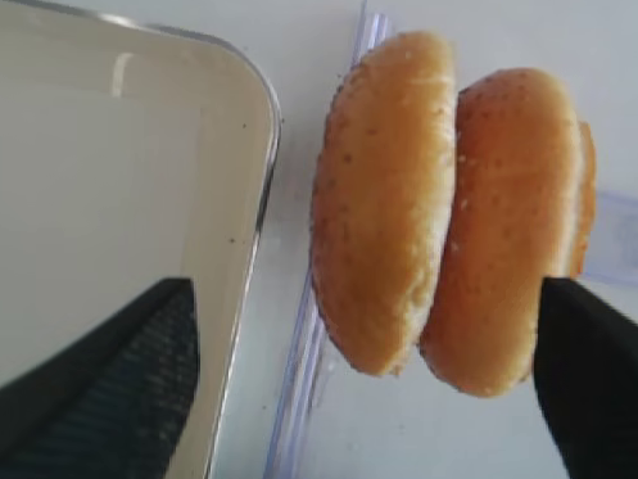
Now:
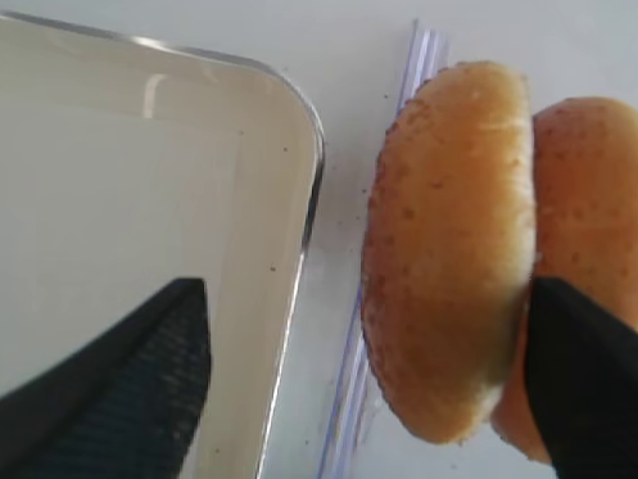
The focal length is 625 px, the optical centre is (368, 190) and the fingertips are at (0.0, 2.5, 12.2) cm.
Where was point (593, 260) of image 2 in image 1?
[510, 201]
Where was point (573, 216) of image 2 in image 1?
[494, 165]
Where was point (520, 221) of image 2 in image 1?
[442, 160]
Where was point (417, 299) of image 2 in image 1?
[354, 234]
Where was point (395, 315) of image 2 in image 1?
[335, 251]
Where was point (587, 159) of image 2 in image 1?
[507, 117]
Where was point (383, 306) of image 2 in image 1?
[325, 245]
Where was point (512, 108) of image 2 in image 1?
[440, 67]
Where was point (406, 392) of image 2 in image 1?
[346, 323]
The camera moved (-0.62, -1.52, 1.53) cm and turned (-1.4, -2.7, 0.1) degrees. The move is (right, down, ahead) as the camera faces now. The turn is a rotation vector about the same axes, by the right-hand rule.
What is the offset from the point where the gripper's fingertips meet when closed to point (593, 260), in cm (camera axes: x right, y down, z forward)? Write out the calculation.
Same point in image 1: (510, 201)
Lens distortion: small
Corrected for the turn = (510, 201) rotated by (1.4, 2.7, -0.1) degrees = (541, 185)
Shift in y = 185 - 260 = -75 px
Pixels from centre = 185 - 190 = -5 px
Depth = (focal length * move down - pixels from centre * move ahead) / shift = (625 * (-1.52) - (-5) * 1.53) / (-75) = (-950 - (-7.65)) / (-75) = -942.35 / (-75) = 12.6 cm
Right of the camera = (x - centre x) * depth / focal length = (593 - 368) * 12.6 / 625 = 4.5 cm
Down from the camera = (y - centre y) * depth / focal length = (260 - 190) * 12.6 / 625 = 1.4 cm
Offset = (right, down, depth) - fingertips = (4.5, 1.4, 12.6) - (0.0, 2.5, 12.2) = (4.5, -1.1, 0.4) cm
Between the fingers? maybe
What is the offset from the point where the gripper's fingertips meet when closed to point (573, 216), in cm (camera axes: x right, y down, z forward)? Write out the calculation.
Same point in image 1: (494, 165)
Lens distortion: small
Corrected for the turn = (494, 165) rotated by (1.4, 2.7, -0.1) degrees = (525, 149)
Shift in y = 149 - 216 = -67 px
Pixels from centre = 149 - 190 = -41 px
Depth = (focal length * move down - pixels from centre * move ahead) / shift = (625 * (-1.52) - (-41) * 1.53) / (-67) = (-950 - (-62.73)) / (-67) = -887.27 / (-67) = 13.2 cm
Right of the camera = (x - centre x) * depth / focal length = (573 - 368) * 13.2 / 625 = 4.3 cm
Down from the camera = (y - centre y) * depth / focal length = (216 - 190) * 13.2 / 625 = 0.5 cm
Offset = (right, down, depth) - fingertips = (4.3, 0.5, 13.2) - (0.0, 2.5, 12.2) = (4.3, -2.0, 1.0) cm
Between the fingers? no
